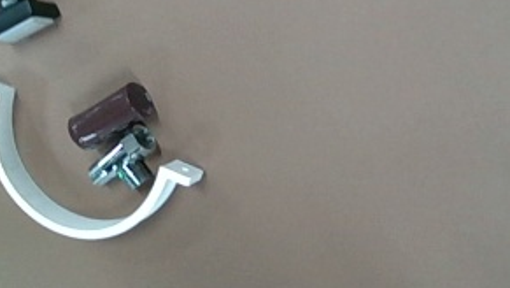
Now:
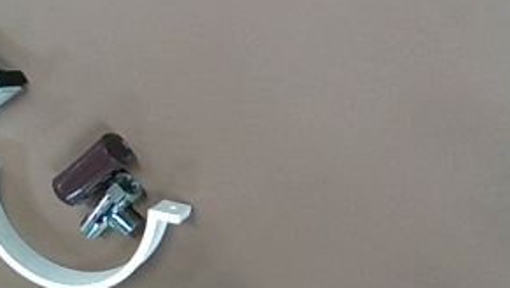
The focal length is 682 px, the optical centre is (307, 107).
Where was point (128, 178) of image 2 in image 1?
[145, 131]
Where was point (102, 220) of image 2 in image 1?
[111, 169]
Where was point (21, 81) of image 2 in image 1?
[55, 14]
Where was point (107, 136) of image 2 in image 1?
[131, 85]
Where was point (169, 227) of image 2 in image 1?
[177, 188]
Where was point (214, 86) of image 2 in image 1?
[248, 54]
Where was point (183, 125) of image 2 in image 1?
[209, 87]
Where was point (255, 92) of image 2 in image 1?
[289, 66]
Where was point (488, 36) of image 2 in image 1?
out of view
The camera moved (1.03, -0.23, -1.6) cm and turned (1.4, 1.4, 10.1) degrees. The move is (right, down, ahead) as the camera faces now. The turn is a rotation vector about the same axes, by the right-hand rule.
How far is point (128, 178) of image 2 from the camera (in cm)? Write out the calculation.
Same point in image 1: (145, 131)
Lens distortion: small
With the camera's turn undone = (145, 131) rotated by (-1.4, -1.4, -10.1) degrees = (135, 178)
Shift in x = 135 - 128 = 7 px, too small to triangulate
Depth ≈ 53.5 cm
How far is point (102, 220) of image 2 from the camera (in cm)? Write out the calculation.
Same point in image 1: (111, 169)
Lens distortion: small
With the camera's turn undone = (111, 169) rotated by (-1.4, -1.4, -10.1) degrees = (108, 222)
Shift in x = 108 - 102 = 6 px, too small to triangulate
Depth ≈ 53.6 cm
